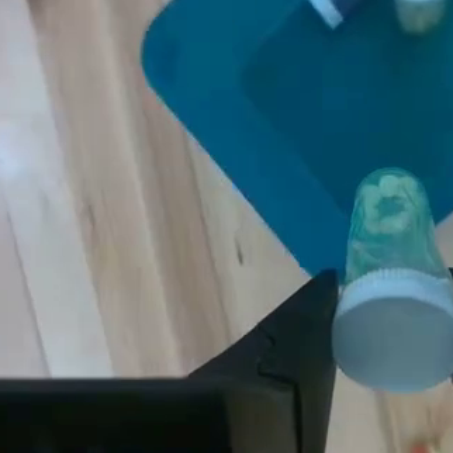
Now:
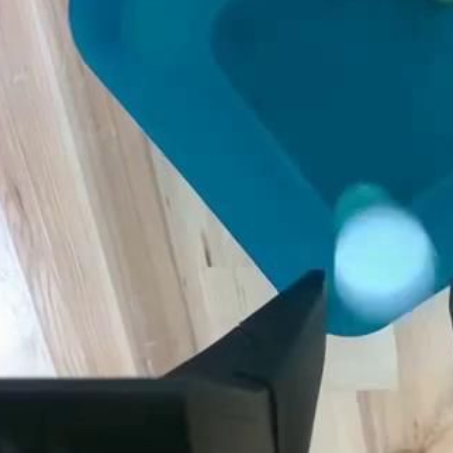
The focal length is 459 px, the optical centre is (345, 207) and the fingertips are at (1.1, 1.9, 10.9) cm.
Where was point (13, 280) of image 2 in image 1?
[84, 283]
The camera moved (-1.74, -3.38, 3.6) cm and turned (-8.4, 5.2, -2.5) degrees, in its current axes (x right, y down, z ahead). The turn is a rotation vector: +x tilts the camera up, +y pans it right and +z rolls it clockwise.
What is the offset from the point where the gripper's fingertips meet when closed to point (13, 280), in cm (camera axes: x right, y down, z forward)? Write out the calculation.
Same point in image 1: (84, 283)
Lens distortion: small
Without the rotation = (84, 283) rotated by (8.4, -5.2, 2.5) degrees = (28, 205)
Parallax in y = 205 - 280 = -75 px
Pixels from centre = 205 - 207 = -2 px
Depth = (focal length · move down - pixels from centre · move ahead) / parallax = (459 · (-3.38) - (-2) · 3.6) / (-75) = (-1551.42 - (-7.2)) / (-75) = -1544.22 / (-75) = 20.6 cm
Right of the camera ≈ -15.2 cm
Down from the camera ≈ 3.3 cm
Offset = (right, down, depth) - fingertips = (-15.2, 3.3, 20.6) - (1.1, 1.9, 10.9) = (-16.3, 1.4, 9.7) cm
If I closed now, would that point be between the fingertips? no
